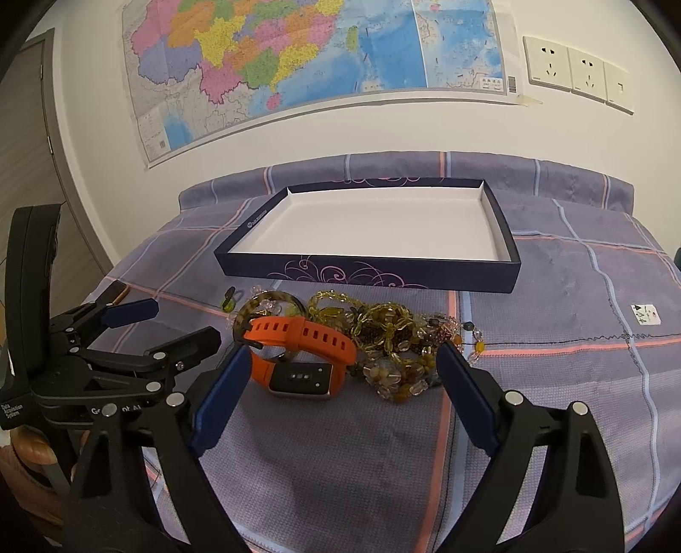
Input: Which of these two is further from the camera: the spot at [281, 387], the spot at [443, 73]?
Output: spot at [443, 73]
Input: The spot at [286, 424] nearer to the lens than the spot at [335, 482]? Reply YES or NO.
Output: NO.
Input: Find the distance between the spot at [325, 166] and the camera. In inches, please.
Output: 17.7
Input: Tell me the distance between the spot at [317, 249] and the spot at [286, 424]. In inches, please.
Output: 7.4
